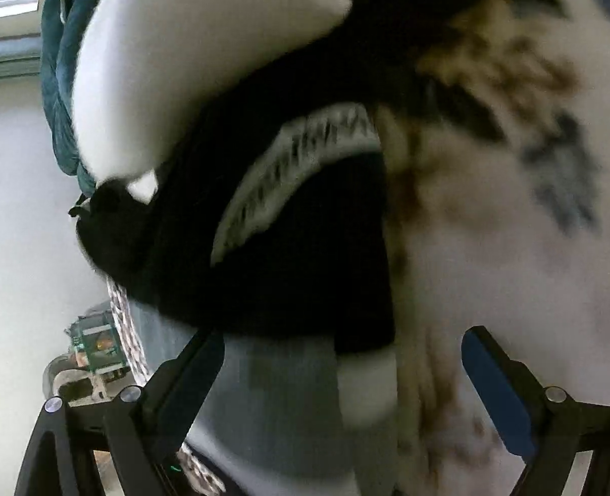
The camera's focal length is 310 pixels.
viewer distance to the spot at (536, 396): 5.9 cm.
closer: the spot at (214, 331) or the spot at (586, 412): The spot at (586, 412).
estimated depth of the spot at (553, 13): 6.5 cm.
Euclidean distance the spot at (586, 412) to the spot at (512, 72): 12.1 cm.
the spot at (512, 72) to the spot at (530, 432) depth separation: 3.5 cm.
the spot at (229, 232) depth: 11.8 cm.
